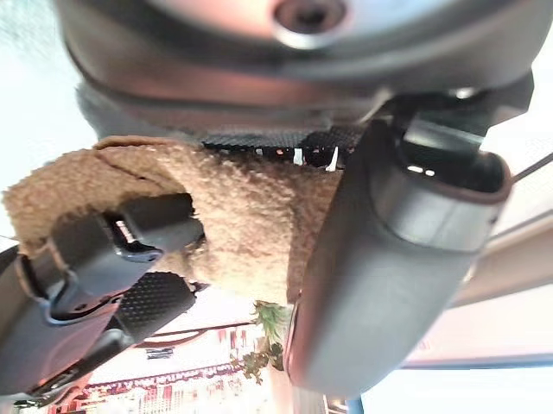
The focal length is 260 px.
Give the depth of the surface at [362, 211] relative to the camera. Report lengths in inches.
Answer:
2.5 in.
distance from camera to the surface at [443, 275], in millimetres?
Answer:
64 mm.
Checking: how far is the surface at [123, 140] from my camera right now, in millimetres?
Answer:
101 mm.
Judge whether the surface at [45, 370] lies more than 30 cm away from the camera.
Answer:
No.
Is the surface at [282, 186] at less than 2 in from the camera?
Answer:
No.
